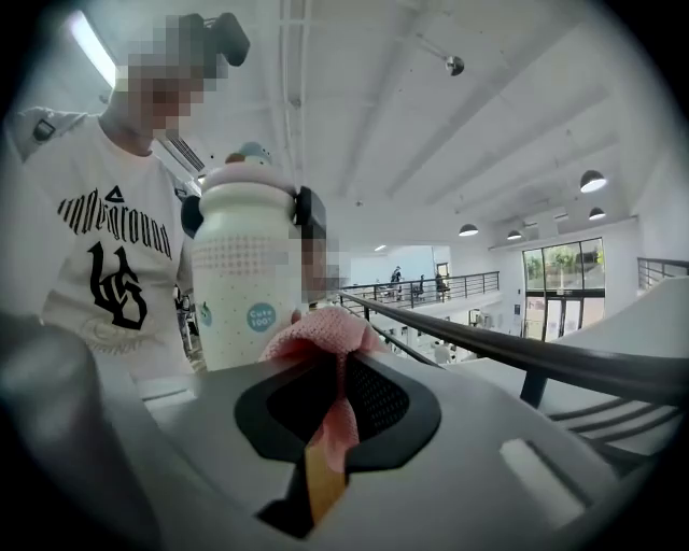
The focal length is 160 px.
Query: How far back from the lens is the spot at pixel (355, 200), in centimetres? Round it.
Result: 460 centimetres
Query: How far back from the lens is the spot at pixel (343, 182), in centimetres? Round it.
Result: 377 centimetres
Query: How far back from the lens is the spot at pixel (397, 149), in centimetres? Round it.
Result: 273 centimetres
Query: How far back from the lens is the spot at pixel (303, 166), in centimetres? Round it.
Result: 278 centimetres
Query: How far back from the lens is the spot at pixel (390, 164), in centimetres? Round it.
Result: 319 centimetres
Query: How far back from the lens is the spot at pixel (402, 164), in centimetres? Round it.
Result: 317 centimetres
